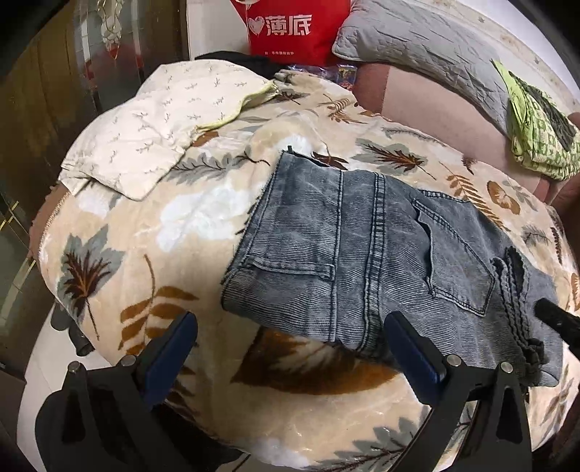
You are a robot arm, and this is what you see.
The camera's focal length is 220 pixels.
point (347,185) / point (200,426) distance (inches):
9.2
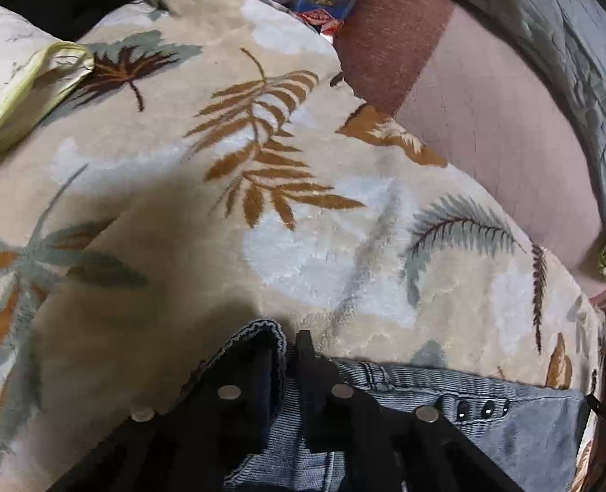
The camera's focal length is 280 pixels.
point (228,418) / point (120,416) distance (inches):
2.3
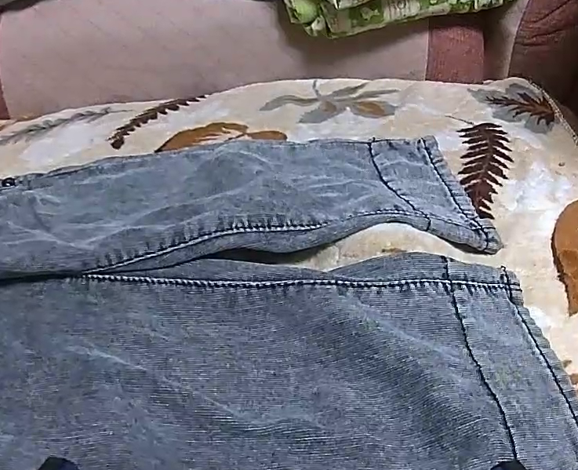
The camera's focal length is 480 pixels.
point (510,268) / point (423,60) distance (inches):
16.3
